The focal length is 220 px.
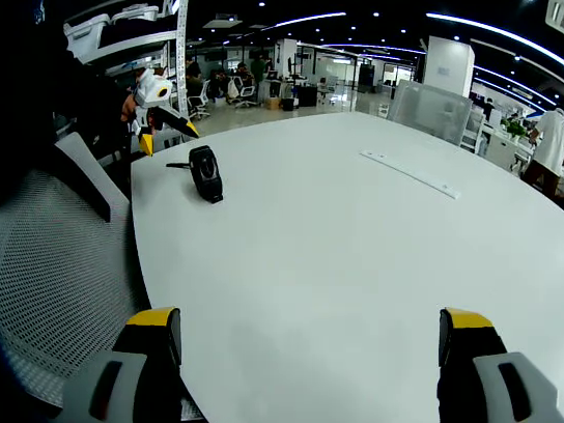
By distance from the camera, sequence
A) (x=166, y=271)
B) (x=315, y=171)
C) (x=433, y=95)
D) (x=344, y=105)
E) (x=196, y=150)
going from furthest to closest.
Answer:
(x=344, y=105)
(x=433, y=95)
(x=315, y=171)
(x=196, y=150)
(x=166, y=271)

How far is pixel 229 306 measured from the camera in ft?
0.756

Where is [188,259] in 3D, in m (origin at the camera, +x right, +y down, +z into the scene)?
(-0.133, 0.067, 0.286)

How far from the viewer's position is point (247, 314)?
0.223 m

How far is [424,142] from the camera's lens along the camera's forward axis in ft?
2.518

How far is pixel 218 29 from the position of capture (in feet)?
14.685

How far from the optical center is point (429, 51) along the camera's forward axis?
2.981 meters

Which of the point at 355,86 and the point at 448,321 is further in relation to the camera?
the point at 355,86

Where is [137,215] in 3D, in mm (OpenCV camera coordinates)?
(-289, 8, 370)

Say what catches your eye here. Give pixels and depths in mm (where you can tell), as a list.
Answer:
- mesh chair (35,264)
- tape measure (206,173): 379 mm

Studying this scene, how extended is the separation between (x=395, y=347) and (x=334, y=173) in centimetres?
39.1

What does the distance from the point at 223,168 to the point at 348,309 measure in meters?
0.422

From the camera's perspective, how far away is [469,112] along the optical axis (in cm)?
71.4

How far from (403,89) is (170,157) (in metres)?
1.230

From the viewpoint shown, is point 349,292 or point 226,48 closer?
point 349,292

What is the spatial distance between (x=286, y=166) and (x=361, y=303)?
1.210ft

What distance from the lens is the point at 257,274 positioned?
0.268 meters

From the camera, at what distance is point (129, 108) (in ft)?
1.159
